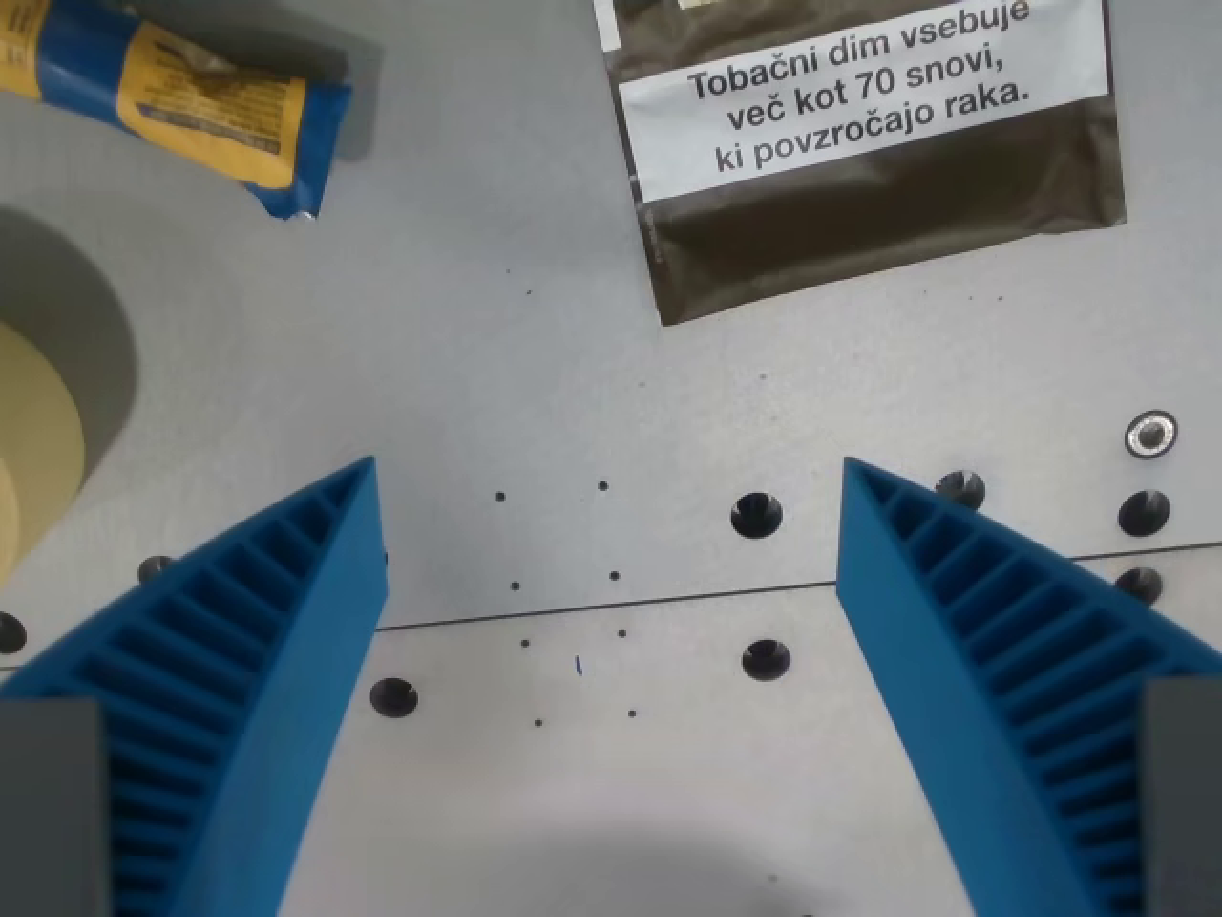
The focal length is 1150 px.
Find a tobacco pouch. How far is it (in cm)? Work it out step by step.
Location: (869, 153)
Edges: (627, 165), (1111, 73)
Size in pixels = sqrt((1111 - 627)^2 + (165 - 73)^2) = 493 px
Real size: about 14.3 cm
Depth = focal length * real size / size in pixels = 1150 * 14.3 / 493 = 33.4 cm
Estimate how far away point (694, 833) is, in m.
0.459
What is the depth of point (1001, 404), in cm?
38.3
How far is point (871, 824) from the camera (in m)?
0.457
